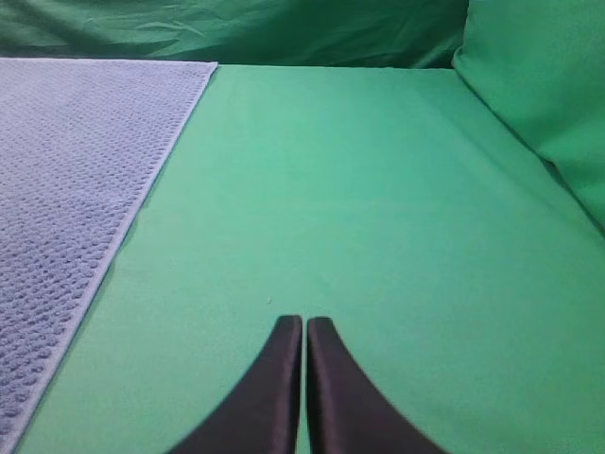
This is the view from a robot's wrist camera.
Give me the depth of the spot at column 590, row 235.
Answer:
Approximately 365 millimetres.
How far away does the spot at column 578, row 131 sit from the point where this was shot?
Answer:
Approximately 401 millimetres.
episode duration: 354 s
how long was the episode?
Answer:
354 s
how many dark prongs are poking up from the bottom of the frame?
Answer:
Two prongs
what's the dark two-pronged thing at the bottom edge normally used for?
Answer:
It's normally used for gripping and picking up objects.
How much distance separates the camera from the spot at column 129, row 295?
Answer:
Approximately 309 millimetres.
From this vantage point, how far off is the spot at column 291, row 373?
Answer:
Approximately 88 millimetres.
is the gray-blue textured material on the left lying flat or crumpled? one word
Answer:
Flat
